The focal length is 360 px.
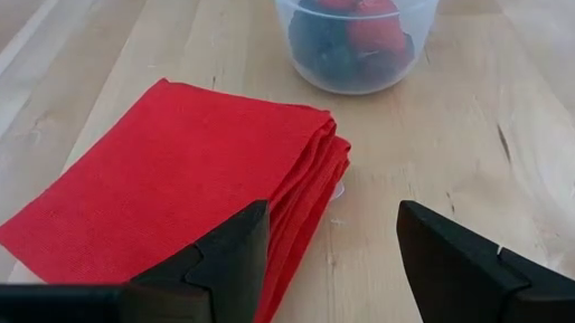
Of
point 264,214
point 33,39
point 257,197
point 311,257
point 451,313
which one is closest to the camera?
point 451,313

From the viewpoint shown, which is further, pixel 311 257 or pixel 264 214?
pixel 311 257

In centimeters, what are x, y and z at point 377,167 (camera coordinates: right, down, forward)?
(4.7, 0.3, 18.5)

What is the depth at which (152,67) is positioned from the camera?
0.25 metres

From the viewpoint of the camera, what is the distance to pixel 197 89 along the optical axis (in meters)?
0.18

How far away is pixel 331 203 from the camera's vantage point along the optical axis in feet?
0.57

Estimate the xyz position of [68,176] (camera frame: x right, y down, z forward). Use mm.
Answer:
(-96, 6, 163)

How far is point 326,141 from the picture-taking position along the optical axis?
0.14 metres

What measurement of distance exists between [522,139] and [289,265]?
5.70 inches

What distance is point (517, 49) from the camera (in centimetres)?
23.5

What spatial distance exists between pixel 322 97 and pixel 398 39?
5.7cm

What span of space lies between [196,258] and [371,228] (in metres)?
0.11

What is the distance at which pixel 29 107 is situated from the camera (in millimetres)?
234

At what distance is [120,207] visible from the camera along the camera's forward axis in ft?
0.49

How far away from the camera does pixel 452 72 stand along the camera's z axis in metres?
0.23

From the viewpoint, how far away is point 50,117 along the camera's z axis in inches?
8.92

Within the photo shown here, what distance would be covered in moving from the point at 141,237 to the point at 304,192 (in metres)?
0.06

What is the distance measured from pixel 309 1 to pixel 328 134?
0.07 metres

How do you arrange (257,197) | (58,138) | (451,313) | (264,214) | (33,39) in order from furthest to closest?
(33,39), (58,138), (257,197), (264,214), (451,313)

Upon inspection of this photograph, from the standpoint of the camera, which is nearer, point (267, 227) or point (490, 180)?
point (267, 227)

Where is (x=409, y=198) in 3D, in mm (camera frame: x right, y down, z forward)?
(59, 18, 172)
